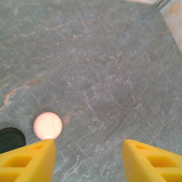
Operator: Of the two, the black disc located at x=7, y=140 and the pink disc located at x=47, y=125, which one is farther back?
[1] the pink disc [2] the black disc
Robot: [1] the pink disc
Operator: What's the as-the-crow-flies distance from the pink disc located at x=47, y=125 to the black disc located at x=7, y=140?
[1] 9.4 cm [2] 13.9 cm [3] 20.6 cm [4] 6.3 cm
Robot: [4] 6.3 cm
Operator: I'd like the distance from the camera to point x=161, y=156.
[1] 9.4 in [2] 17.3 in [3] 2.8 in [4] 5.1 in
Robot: [3] 2.8 in
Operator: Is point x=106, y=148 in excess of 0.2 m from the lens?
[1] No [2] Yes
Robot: [2] Yes
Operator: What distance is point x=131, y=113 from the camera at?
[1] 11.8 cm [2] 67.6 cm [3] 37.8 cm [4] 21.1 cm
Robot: [3] 37.8 cm
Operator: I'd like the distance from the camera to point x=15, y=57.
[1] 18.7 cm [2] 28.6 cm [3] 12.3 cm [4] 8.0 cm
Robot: [2] 28.6 cm
